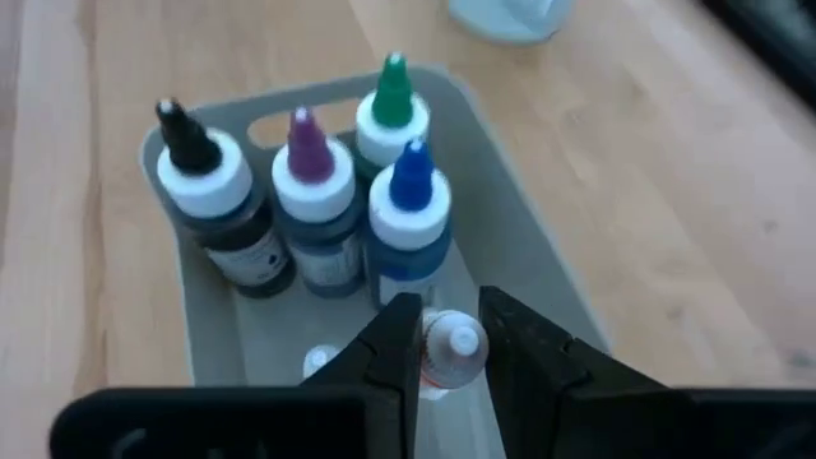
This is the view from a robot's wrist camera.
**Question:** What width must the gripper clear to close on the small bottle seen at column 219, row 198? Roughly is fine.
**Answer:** I'd put it at 0.03 meters.

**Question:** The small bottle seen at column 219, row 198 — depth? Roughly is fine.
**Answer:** It's 0.14 meters away.

